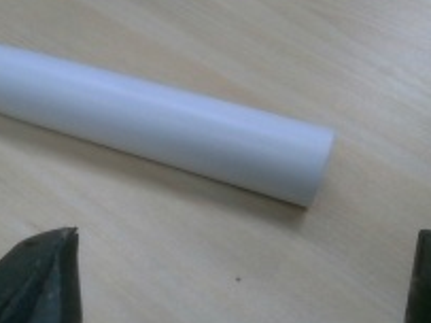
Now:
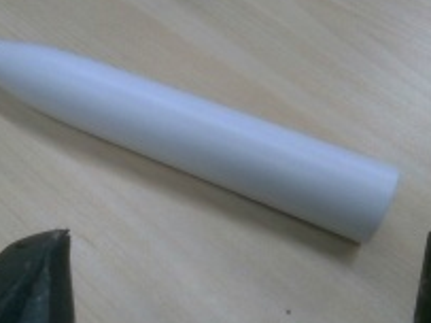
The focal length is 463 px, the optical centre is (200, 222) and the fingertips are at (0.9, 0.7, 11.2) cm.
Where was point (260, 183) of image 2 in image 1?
[201, 156]
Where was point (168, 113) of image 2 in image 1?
[107, 96]
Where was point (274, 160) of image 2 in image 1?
[213, 131]
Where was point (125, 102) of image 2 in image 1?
[64, 88]
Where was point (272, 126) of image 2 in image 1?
[210, 99]
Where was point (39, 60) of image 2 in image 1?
out of view
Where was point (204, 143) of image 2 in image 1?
[144, 121]
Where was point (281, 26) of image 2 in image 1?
[222, 8]
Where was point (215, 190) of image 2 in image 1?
[161, 168]
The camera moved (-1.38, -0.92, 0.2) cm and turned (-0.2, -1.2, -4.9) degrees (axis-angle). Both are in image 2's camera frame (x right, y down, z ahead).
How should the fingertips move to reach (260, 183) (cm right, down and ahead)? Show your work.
Match in image 1: (201, 156)
Lens distortion: small
Without the rotation = (201, 156) rotated by (0.2, 1.2, 4.9) degrees = (216, 155)
Parallax in x = 216 - 260 = -44 px
Pixels from centre = 216 - 200 = 16 px
Depth = (focal length * move right - pixels from centre * move ahead) / parallax = (463 * (-1.38) - 16 * 0.2) / (-44) = (-638.94 - 3.2) / (-44) = -642.14 / (-44) = 14.6 cm
Right of the camera = (x - centre x) * depth / focal length = (260 - 200) * 14.6 / 463 = 1.9 cm
Down from the camera = (y - centre y) * depth / focal length = (183 - 222) * 14.6 / 463 = -1.2 cm
Offset = (right, down, depth) - fingertips = (1.9, -1.2, 14.6) - (0.9, 0.7, 11.2) = (1.0, -1.9, 3.4) cm
If I closed now, would that point be between the fingertips? no
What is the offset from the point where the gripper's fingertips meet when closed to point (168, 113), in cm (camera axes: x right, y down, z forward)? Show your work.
Match in image 1: (107, 96)
Lens distortion: small
Without the rotation = (107, 96) rotated by (0.2, 1.2, 4.9) degrees = (128, 88)
Parallax in x = 128 - 168 = -40 px
Pixels from centre = 128 - 200 = -72 px
Depth = (focal length * move right - pixels from centre * move ahead) / parallax = (463 * (-1.38) - (-72) * 0.2) / (-40) = (-638.94 - (-14.4)) / (-40) = -624.54 / (-40) = 15.6 cm
Right of the camera = (x - centre x) * depth / focal length = (168 - 200) * 15.6 / 463 = -1.1 cm
Down from the camera = (y - centre y) * depth / focal length = (113 - 222) * 15.6 / 463 = -3.7 cm
Offset = (right, down, depth) - fingertips = (-1.1, -3.7, 15.6) - (0.9, 0.7, 11.2) = (-2.0, -4.4, 4.4) cm
If I closed now, would that point be between the fingertips? no
